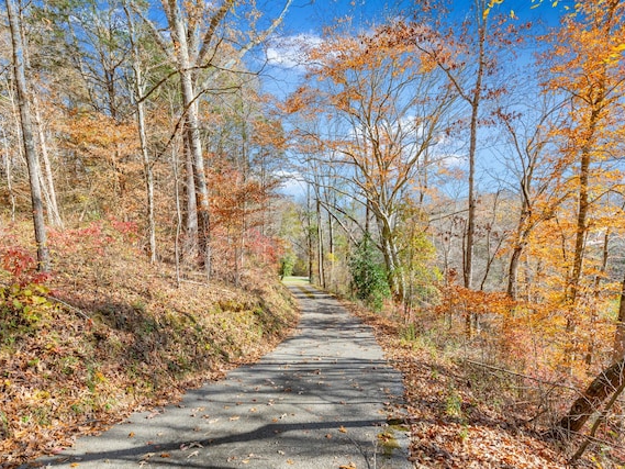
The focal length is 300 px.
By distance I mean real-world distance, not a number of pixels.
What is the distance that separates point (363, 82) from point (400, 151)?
3.53m

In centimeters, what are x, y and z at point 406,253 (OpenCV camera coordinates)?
(404, 80, 1306)

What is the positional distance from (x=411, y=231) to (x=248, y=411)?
1051cm

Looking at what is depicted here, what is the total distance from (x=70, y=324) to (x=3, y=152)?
7.98 m

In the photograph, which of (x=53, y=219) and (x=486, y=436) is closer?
(x=486, y=436)

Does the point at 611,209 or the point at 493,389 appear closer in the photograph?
the point at 493,389

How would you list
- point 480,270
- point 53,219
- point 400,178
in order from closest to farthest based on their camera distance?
1. point 53,219
2. point 400,178
3. point 480,270

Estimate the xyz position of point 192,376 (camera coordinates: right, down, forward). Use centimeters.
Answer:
(-232, 273, 570)

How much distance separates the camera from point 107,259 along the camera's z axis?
23.3ft

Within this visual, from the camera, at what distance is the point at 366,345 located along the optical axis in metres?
8.95

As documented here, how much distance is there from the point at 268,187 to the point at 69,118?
911cm

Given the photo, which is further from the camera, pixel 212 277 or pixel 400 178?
pixel 400 178

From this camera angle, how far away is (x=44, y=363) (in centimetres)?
392

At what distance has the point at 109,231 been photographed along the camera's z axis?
8.94 meters

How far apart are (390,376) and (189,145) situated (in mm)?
9257

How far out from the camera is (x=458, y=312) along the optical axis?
10.5 meters

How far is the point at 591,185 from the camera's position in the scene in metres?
10.1

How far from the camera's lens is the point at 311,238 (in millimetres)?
33141

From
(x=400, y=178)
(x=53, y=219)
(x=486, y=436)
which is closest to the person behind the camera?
(x=486, y=436)

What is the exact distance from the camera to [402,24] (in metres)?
9.89

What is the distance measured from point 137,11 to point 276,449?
1053cm

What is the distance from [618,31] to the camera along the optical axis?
819 cm

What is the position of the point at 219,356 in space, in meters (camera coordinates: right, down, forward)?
(-2.14, 2.78, 6.76)
